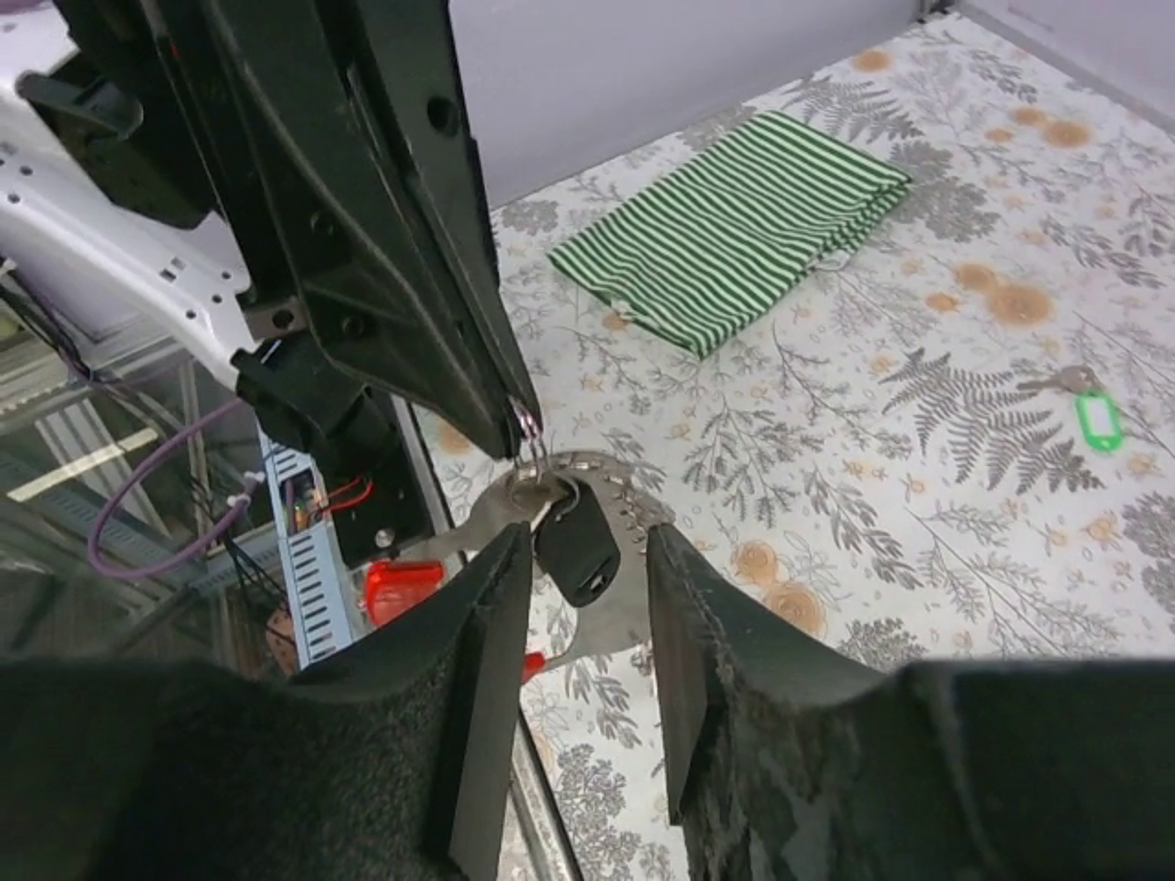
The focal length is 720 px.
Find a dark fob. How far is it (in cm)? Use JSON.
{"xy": [577, 551], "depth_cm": 18.9}
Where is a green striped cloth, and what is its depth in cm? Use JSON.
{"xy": [704, 248], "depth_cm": 64.0}
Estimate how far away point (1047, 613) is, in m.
0.43
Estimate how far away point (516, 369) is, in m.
0.17
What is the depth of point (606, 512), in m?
0.18
